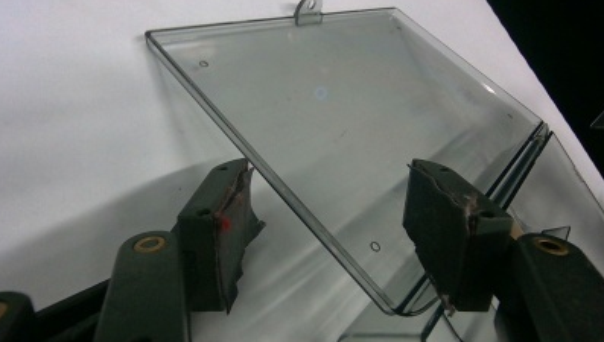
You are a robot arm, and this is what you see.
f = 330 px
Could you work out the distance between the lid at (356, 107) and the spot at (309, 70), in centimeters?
3.1

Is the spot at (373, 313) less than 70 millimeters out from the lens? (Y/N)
N

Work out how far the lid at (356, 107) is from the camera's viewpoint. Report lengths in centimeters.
17.3

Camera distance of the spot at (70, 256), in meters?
0.085

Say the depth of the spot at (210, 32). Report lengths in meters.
0.136

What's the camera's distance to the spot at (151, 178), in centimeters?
10.4

